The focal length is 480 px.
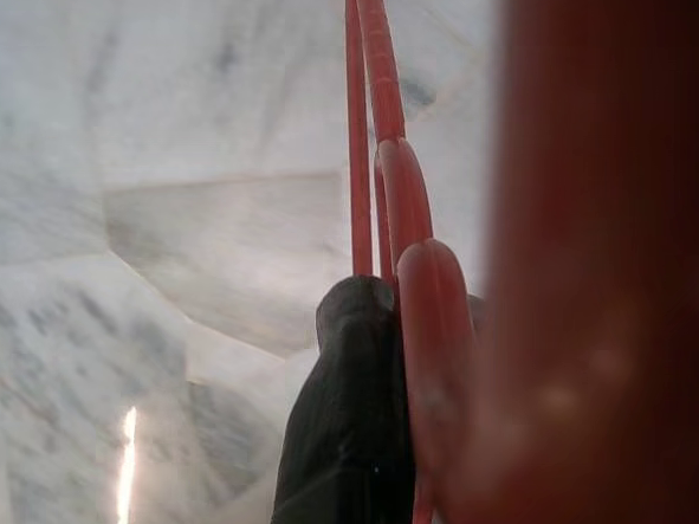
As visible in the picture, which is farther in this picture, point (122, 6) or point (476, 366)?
point (122, 6)

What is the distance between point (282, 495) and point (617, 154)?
0.12 m

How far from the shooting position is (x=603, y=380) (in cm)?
8.6

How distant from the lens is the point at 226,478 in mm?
838

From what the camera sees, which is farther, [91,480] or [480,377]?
[91,480]

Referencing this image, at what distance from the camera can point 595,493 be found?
2.92 inches

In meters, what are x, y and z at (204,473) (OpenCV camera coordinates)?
(-0.250, 0.365, 0.840)

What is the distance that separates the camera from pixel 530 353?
8.9 cm

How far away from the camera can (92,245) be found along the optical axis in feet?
2.40

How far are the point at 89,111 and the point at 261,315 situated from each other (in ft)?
1.24

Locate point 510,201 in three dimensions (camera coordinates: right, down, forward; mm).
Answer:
(58, -21, 170)

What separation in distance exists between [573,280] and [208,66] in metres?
0.64

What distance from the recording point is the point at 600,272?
101 mm

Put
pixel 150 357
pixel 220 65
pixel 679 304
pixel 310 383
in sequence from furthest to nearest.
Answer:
1. pixel 150 357
2. pixel 220 65
3. pixel 679 304
4. pixel 310 383

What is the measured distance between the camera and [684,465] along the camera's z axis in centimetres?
7.8

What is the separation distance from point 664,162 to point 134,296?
0.76 meters

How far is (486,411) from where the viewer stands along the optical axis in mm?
76

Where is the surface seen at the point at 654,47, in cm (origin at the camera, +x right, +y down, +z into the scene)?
(9.4, -6.6, 14.4)

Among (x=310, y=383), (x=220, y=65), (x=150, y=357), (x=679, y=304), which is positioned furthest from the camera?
(x=150, y=357)

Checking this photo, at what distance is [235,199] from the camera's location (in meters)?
0.69

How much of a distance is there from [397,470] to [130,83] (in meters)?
0.72

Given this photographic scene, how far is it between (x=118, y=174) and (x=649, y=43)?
69.5 cm

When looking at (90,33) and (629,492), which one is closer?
(629,492)
